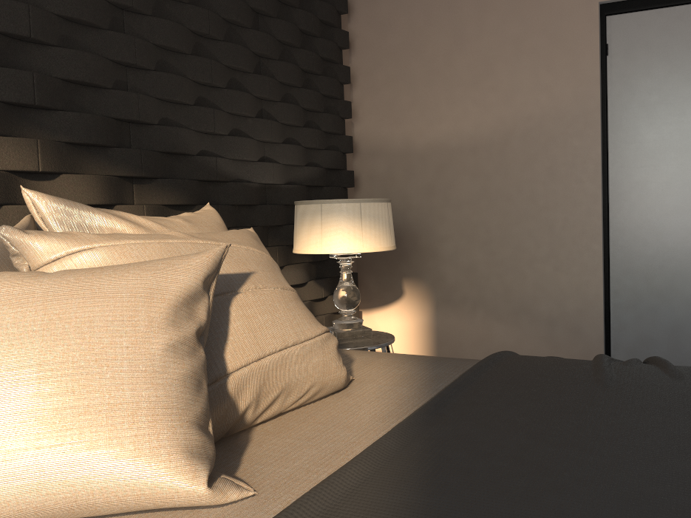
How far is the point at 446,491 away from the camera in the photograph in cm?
93

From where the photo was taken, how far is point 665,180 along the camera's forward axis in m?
3.15

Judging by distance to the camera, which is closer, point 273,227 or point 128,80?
point 128,80

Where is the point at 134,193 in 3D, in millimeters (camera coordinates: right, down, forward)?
(-760, -237, 2460)

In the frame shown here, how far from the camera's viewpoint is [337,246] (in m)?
2.73

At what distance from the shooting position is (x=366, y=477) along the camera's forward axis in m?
1.00

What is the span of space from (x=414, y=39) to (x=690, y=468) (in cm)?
319

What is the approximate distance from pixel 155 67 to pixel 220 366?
164 centimetres

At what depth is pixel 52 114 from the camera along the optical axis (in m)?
2.15

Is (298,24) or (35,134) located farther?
(298,24)

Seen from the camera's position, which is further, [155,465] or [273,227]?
[273,227]

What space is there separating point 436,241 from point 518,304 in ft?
1.97

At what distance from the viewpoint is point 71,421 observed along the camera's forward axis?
3.05 ft

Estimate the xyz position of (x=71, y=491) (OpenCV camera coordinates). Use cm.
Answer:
(-36, 31, 92)

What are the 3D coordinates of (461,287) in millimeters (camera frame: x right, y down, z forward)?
(668, 167, 3703)

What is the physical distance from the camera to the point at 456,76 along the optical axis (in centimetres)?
362

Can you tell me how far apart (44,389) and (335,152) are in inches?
111

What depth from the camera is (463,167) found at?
143 inches

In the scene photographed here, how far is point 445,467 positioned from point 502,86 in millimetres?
2871

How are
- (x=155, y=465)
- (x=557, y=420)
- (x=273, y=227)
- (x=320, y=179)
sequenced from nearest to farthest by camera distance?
(x=155, y=465) < (x=557, y=420) < (x=273, y=227) < (x=320, y=179)

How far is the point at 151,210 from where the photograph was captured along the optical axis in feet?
8.12

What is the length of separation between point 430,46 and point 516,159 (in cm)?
83

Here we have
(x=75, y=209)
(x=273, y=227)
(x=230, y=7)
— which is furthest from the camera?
(x=273, y=227)
